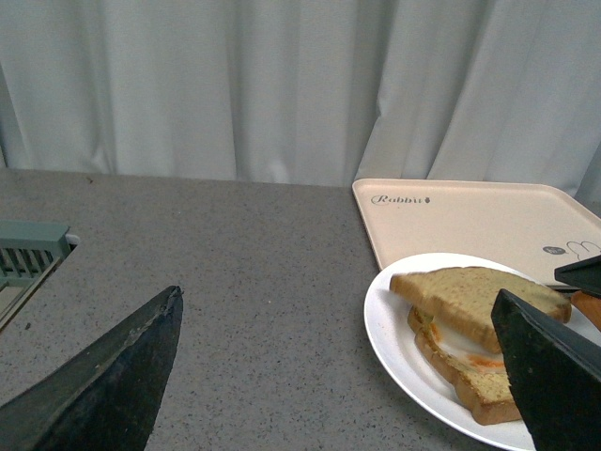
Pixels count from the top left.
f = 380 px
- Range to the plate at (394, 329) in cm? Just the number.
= 36.7
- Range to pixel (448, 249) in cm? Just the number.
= 52.1
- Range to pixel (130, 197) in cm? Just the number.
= 58.4
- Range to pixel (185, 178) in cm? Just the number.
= 64.7
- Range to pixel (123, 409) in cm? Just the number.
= 7.2
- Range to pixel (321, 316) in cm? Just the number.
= 40.1
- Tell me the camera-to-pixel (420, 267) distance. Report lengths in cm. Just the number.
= 42.9
